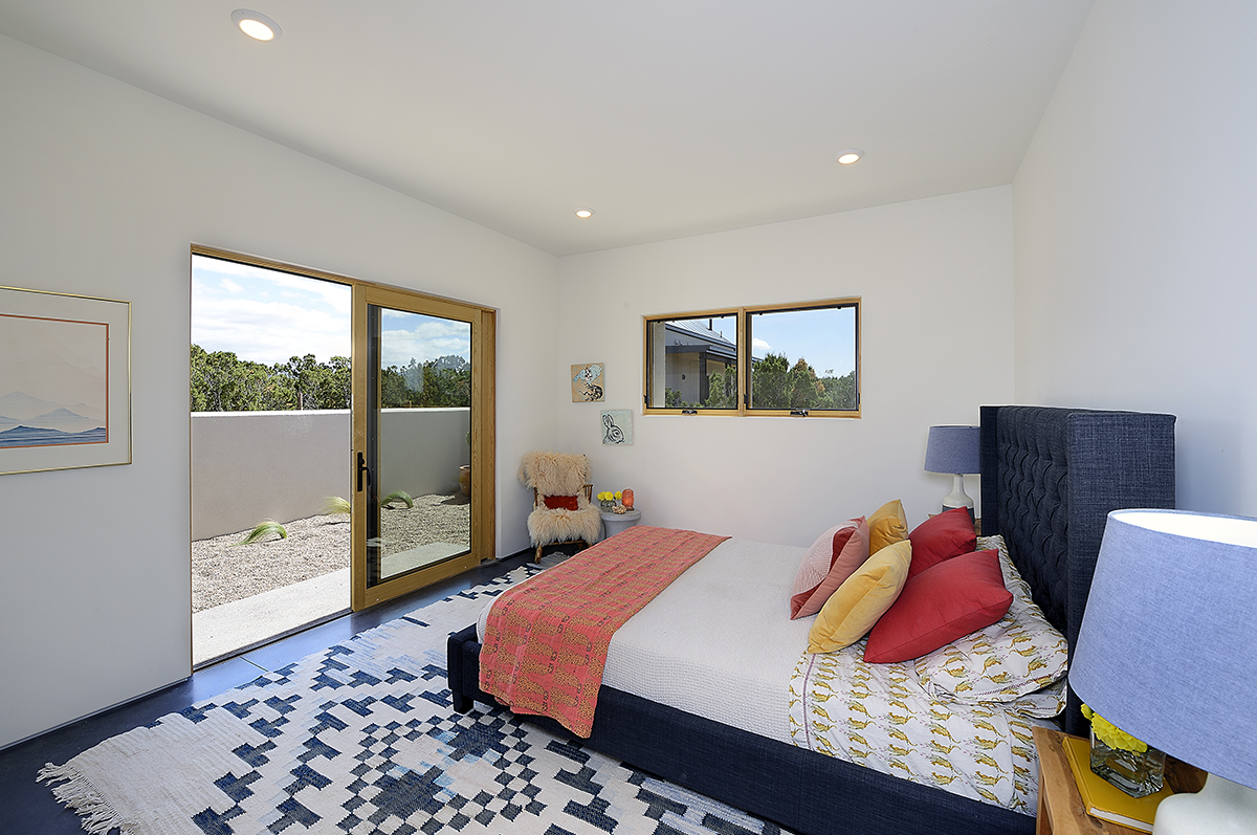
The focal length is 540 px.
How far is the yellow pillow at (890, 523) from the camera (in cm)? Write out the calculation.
Opposite edges: (900, 500), (870, 555)
Actual span ≈ 29.3 cm
Span in the image = √((900 - 870)² + (555 - 500)²) = 63 px
Distance = focal length · actual span / span in the image = 540 · 29.3 / 63 = 251.1 cm
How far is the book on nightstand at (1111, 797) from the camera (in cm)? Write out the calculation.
Opposite edges: (1063, 747), (1172, 794)
Actual span ≈ 24.2 cm
Span in the image = √((1172 - 1063)² + (794 - 747)²) = 119 px
Distance = focal length · actual span / span in the image = 540 · 24.2 / 119 = 109.8 cm
